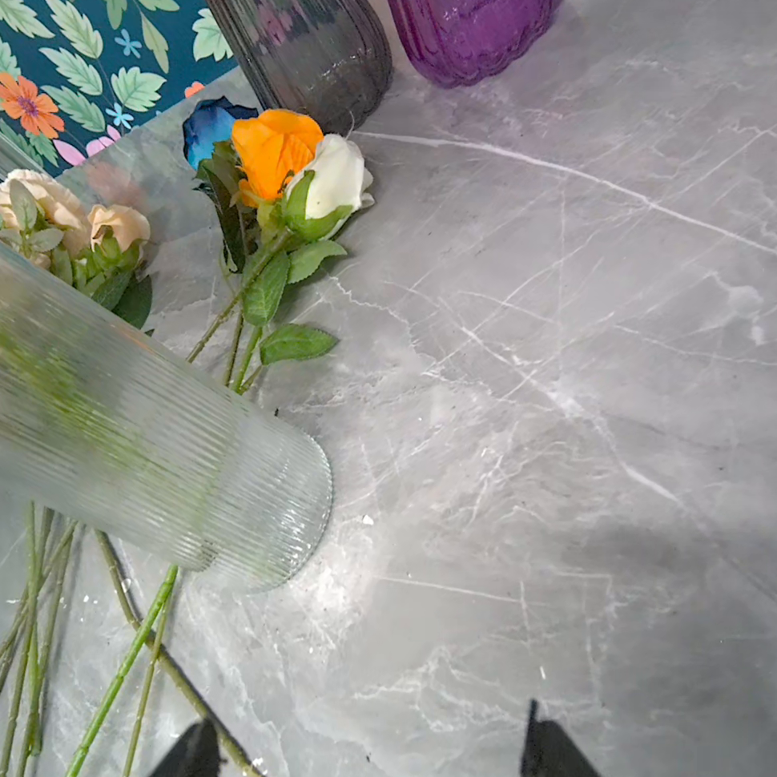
If the vase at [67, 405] and the blue rose at [211, 122] were lined up directly in front of the lens without changing how far each is from it, which would be at least partly hidden, the blue rose at [211, 122] or the vase?
=> the blue rose
Is the gripper's horizontal pixel coordinate larger or smaller than the blue rose at [211, 122]'s, when x is measured from the left edge of the camera image?
=> larger
If the camera's view of one object were obstructed by the other after lining them up, which would be doing the obstructing, the blue rose at [211, 122] or the vase?
=> the vase
If the image is revealed gradually from the bottom up, which of the blue rose at [211, 122] or the vase appears first?
=> the vase
Poking the vase so it moves toward the image's vertical centre line: right or left side?
=> left
